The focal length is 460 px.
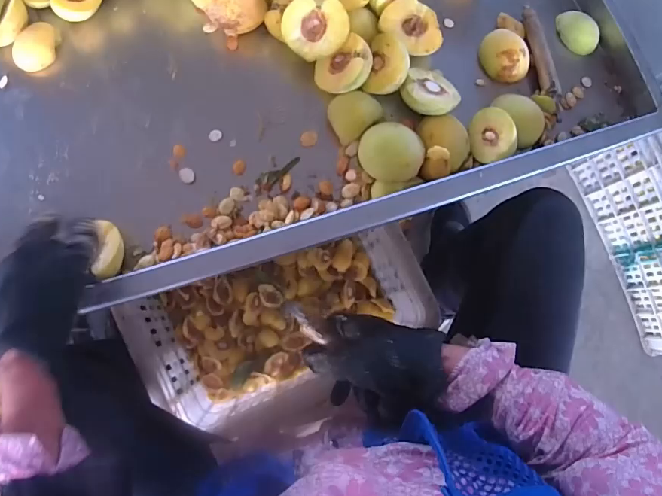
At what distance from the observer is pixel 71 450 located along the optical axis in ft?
0.90

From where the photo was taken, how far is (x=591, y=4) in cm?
45.1

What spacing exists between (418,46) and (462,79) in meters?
0.07

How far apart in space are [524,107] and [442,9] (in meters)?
0.16

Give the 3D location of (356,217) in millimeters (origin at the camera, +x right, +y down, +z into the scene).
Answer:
(21, -25, 382)

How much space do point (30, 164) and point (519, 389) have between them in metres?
0.51

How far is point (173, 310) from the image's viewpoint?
679mm

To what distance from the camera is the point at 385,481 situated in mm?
269

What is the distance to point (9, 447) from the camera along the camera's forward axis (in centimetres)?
23.6

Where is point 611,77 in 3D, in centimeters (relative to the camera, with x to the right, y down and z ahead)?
(35.8, -20.3, 47.2)

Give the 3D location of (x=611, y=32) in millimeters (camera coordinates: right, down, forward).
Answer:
(351, -251, 441)

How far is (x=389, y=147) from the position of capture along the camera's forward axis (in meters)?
0.40

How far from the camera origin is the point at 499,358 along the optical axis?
36.2 centimetres

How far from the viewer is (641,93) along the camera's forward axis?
1.430 ft

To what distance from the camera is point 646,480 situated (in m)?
0.22
